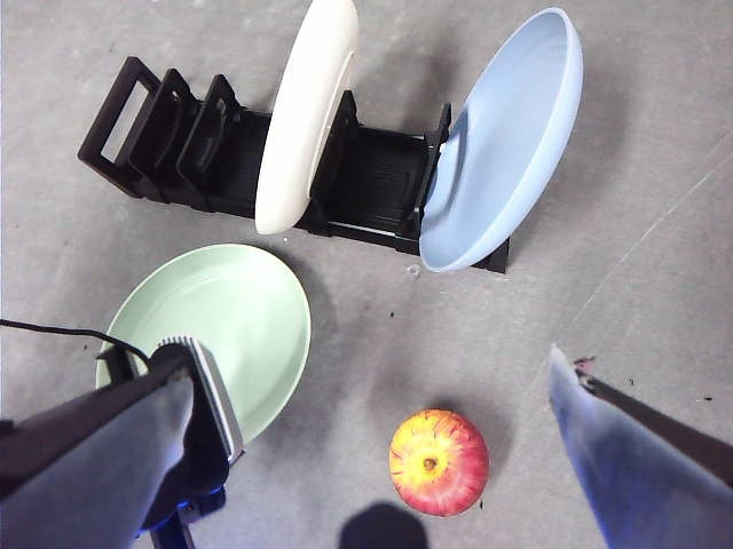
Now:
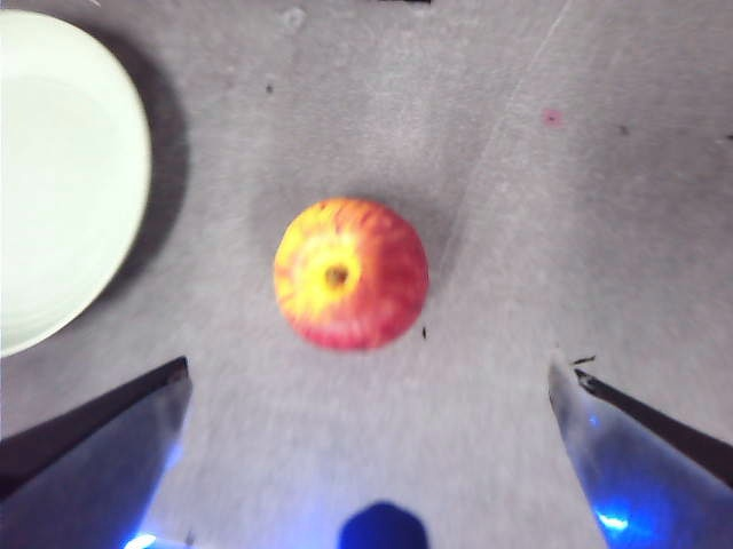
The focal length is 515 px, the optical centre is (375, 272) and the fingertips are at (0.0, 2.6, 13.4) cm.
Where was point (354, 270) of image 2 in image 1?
[442, 463]
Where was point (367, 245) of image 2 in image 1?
[452, 448]
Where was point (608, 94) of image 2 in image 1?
[622, 354]
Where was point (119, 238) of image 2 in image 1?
[283, 395]
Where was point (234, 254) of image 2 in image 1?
[355, 424]
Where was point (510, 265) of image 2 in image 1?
[546, 465]
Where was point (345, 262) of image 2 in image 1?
[437, 456]
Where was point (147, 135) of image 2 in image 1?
[309, 333]
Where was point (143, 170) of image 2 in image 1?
[304, 356]
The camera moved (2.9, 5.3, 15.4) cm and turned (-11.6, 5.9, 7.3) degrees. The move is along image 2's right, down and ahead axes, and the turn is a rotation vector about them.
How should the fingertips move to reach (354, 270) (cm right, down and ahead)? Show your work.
In image 1: (442, 463)
Lens distortion: small
Without the rotation = (442, 463) rotated by (11.6, -5.9, -7.3) degrees = (402, 344)
Parallax in y = 344 - 270 = 74 px
Pixels from centre = 344 - 272 = 72 px
Depth = (focal length · move down - pixels from centre · move ahead) / parallax = (515 · 5.3 - 72 · 15.4) / 74 = (2729.5 - 1108.8) / 74 = 1620.7 / 74 = 21.9 cm
Right of the camera = (x - centre x) · depth / focal length = (354 - 375) · 21.9 / 515 = -0.9 cm
Down from the camera = (y - centre y) · depth / focal length = (270 - 272) · 21.9 / 515 = -0.1 cm
Offset = (right, down, depth) - fingertips = (-0.9, -0.1, 21.9) - (0.0, 2.6, 13.4) = (-0.9, -2.7, 8.5) cm
Is that point where the fingertips would close? no
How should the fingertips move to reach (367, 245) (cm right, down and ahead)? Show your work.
In image 1: (452, 448)
Lens distortion: small
Without the rotation = (452, 448) rotated by (11.6, -5.9, -7.3) degrees = (410, 329)
Parallax in y = 329 - 245 = 84 px
Pixels from centre = 329 - 272 = 57 px
Depth = (focal length · move down - pixels from centre · move ahead) / parallax = (515 · 5.3 - 57 · 15.4) / 84 = (2729.5 - 877.8) / 84 = 1851.7 / 84 = 22.0 cm
Right of the camera = (x - centre x) · depth / focal length = (367 - 375) · 22.0 / 515 = -0.3 cm
Down from the camera = (y - centre y) · depth / focal length = (245 - 272) · 22.0 / 515 = -1.2 cm
Offset = (right, down, depth) - fingertips = (-0.3, -1.2, 22.0) - (0.0, 2.6, 13.4) = (-0.3, -3.8, 8.6) cm
Is that point where the fingertips would close? no
